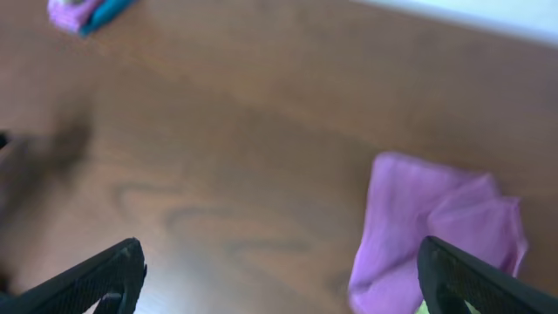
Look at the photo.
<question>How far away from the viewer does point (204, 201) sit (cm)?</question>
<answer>40.5 cm</answer>
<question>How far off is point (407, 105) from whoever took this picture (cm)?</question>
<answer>46.9 cm</answer>
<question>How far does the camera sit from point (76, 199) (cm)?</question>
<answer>41.2 cm</answer>
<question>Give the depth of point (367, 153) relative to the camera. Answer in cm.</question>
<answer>43.1 cm</answer>
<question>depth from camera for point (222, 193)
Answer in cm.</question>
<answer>41.0 cm</answer>
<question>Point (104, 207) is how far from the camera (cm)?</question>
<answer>40.5 cm</answer>
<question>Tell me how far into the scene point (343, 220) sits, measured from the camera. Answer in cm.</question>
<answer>38.7 cm</answer>
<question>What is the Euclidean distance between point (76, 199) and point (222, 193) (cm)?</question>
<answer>21.7 cm</answer>
